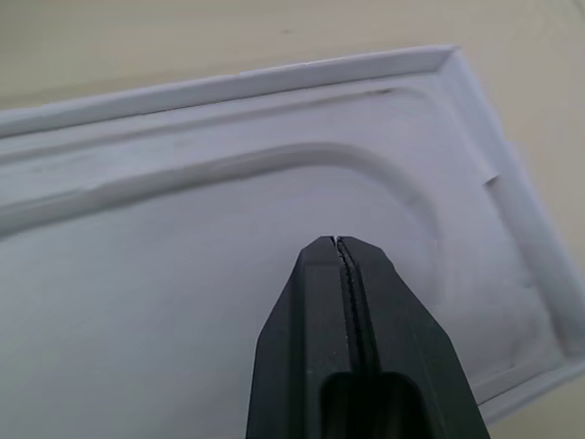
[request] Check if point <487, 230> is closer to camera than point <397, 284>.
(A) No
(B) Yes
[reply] A
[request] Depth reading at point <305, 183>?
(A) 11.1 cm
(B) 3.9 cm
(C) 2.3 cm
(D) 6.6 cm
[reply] A
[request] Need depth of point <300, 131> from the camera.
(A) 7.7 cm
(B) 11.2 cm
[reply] B
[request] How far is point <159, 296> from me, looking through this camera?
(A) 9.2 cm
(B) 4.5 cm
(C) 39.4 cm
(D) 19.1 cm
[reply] A
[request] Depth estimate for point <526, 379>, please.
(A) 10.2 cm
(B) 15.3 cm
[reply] A
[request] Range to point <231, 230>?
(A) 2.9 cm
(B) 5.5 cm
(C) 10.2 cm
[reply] C
